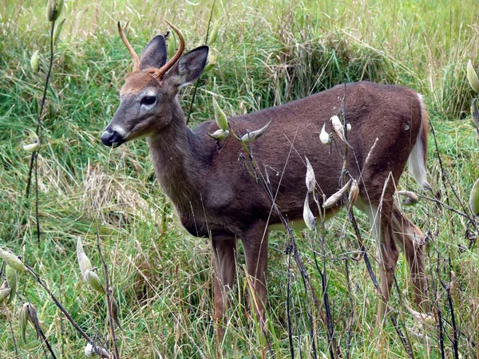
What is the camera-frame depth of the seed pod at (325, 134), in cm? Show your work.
Edges: (322, 125), (330, 142)
True size across the line of sight ≈ 5.8 cm
Apparent size = √((330 − 322)² + (142 − 125)²) = 19 px
Focal length ≈ 1740 px
Distance from the camera = focal length × true size ÷ apparent size = 1740 × 5.8 ÷ 19 = 531.2 cm
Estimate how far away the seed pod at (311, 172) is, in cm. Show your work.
Edges: (308, 158), (308, 191)
True size across the line of sight ≈ 10.0 cm
Apparent size = 191 − 158 = 33 px
Distance from the camera = focal length × true size ÷ apparent size = 1740 × 10.0 ÷ 33 = 527.3 cm
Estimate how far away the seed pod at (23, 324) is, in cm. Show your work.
Edges: (27, 302), (23, 340)
True size across the line of sight ≈ 11.8 cm
Apparent size = √((27 − 23)² + (340 − 302)²) = 38 px
Distance from the camera = focal length × true size ÷ apparent size = 1740 × 11.8 ÷ 38 = 540.3 cm
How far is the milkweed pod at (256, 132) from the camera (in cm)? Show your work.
Edges: (240, 139), (271, 122)
True size across the line of sight ≈ 12.3 cm
Apparent size = √((271 − 240)² + (139 − 122)²) = 35 px
Distance from the camera = focal length × true size ÷ apparent size = 1740 × 12.3 ÷ 35 = 611.5 cm
